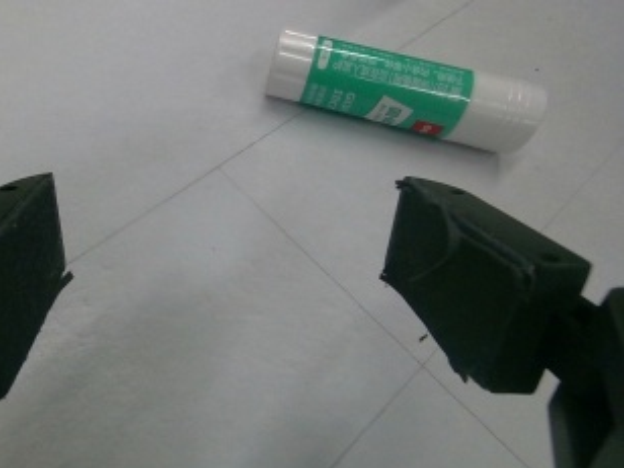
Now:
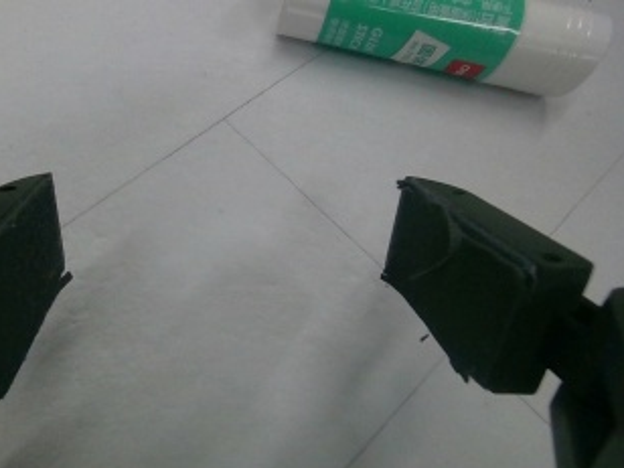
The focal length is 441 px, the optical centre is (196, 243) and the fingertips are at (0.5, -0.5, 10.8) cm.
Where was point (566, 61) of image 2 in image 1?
[511, 124]
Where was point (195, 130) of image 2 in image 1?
[192, 177]
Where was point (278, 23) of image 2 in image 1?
[266, 85]
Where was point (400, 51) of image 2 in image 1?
[371, 112]
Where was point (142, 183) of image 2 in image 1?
[145, 223]
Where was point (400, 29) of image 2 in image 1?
[369, 94]
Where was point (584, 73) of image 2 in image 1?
[528, 135]
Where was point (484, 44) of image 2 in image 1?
[441, 108]
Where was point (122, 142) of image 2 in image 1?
[127, 187]
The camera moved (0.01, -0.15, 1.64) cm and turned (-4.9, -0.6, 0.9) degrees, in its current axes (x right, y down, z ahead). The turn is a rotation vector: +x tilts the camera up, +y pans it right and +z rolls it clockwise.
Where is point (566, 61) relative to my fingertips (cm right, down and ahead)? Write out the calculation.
In image 1: (511, 124)
Lens distortion: small
Corrected for the turn = (511, 124) rotated by (4.9, 0.6, -0.9) degrees = (525, 76)
Disparity in x = 525 - 566 = -41 px
Pixels from centre = 525 - 196 = 329 px
Depth = (focal length * move right - pixels from centre * move ahead) / disparity = (441 * 0.01 - 329 * 1.64) / (-41) = (4.41 - 539.56) / (-41) = -535.15 / (-41) = 13.1 cm
Right of the camera = (x - centre x) * depth / focal length = (566 - 196) * 13.1 / 441 = 11.0 cm
Down from the camera = (y - centre y) * depth / focal length = (61 - 243) * 13.1 / 441 = -5.4 cm
Offset = (right, down, depth) - fingertips = (11.0, -5.4, 13.1) - (0.5, -0.5, 10.8) = (10.5, -4.9, 2.3) cm
Between the fingers? no
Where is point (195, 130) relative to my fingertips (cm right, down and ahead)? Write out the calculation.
In image 1: (192, 177)
Lens distortion: small
Corrected for the turn = (192, 177) rotated by (4.9, 0.6, -0.9) degrees = (195, 138)
Disparity in y = 138 - 130 = 8 px, too small to triangulate
Depth by eye: about 13.8 cm
Right of the camera = (x - centre x) * depth / focal length = (195 - 196) * 13.8 / 441 = 0.0 cm
Down from the camera = (y - centre y) * depth / focal length = (130 - 243) * 13.8 / 441 = -3.5 cm
Offset = (right, down, depth) - fingertips = (0.0, -3.5, 13.8) - (0.5, -0.5, 10.8) = (-0.5, -3.0, 3.0) cm
Between the fingers? no
